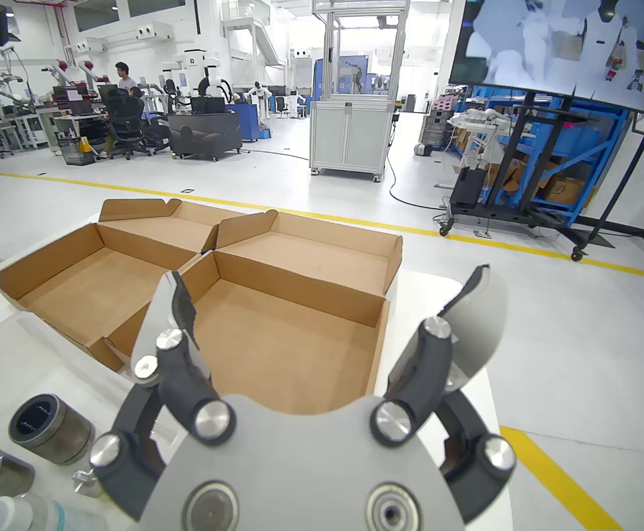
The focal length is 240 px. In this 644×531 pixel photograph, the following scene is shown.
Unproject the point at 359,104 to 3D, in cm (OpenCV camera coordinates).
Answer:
(51.0, -174.7, 266.8)

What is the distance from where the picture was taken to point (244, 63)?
16.686 ft

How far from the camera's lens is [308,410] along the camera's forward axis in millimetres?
293

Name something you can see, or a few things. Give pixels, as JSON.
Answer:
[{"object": "bushing", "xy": [49, 428]}]

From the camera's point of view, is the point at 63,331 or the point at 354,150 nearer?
the point at 63,331

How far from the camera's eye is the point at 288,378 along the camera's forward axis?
324 millimetres

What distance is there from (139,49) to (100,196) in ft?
14.977

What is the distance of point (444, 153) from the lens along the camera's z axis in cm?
439.8

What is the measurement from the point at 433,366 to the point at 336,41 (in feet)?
12.474

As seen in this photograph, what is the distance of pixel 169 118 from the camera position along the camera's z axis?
3964 millimetres

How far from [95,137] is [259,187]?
10.752 ft

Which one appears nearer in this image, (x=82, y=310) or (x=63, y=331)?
(x=63, y=331)

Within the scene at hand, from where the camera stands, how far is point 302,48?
5.169 meters

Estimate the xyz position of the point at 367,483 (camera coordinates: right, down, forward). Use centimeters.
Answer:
(1.1, 4.7, 4.8)

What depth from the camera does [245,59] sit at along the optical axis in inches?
199.14

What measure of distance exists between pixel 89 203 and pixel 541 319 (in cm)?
389.6

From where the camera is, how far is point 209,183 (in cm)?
303.8

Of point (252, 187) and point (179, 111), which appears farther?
point (179, 111)
